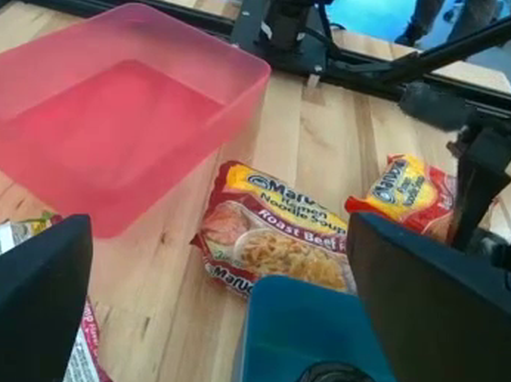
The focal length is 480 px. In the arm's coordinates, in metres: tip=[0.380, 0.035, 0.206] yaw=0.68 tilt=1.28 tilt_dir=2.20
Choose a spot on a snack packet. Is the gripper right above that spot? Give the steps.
Snack packet: at (272, 233)
Where the gripper would land: below the image
Offset right in the image ≈ 0.078 m
Offset up in the image ≈ 0.161 m
Image right, in the arm's axes = (cos(yaw), sin(yaw)) = (cos(0.68), sin(0.68)) = (0.778, 0.629)
Image up, in the arm's axes = (-sin(yaw), cos(yaw)) = (-0.629, 0.778)
Move = offset right × image right + offset up × image up = 0.078 × (0.778, 0.629) + 0.161 × (-0.629, 0.778) = (-0.041, 0.174) m
Target = tip + move = (0.380, 0.035) + (-0.041, 0.174) = (0.339, 0.209) m
Distance to move = √((-0.041)² + 0.174²) = 0.179 m
Lined up (within 0.02 m)? 0.179 ≥ 0.02, so no
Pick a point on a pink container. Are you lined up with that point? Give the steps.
Pink container: at (104, 105)
Where the gripper would land: below the image
Offset right in the image ≈ -0.067 m
Offset up in the image ≈ 0.355 m
Image right, in the arm's axes = (cos(yaw), sin(yaw)) = (cos(0.68), sin(0.68)) = (0.778, 0.629)
Image up, in the arm's axes = (-sin(yaw), cos(yaw)) = (-0.629, 0.778)
Move = offset right × image right + offset up × image up = -0.067 × (0.778, 0.629) + 0.355 × (-0.629, 0.778) = (-0.275, 0.234) m
Target = tip + move = (0.380, 0.035) + (-0.275, 0.234) = (0.105, 0.269) m
Distance to move = √((-0.275)² + 0.234²) = 0.361 m
Lined up (within 0.02 m)? 0.361 ≥ 0.02, so no
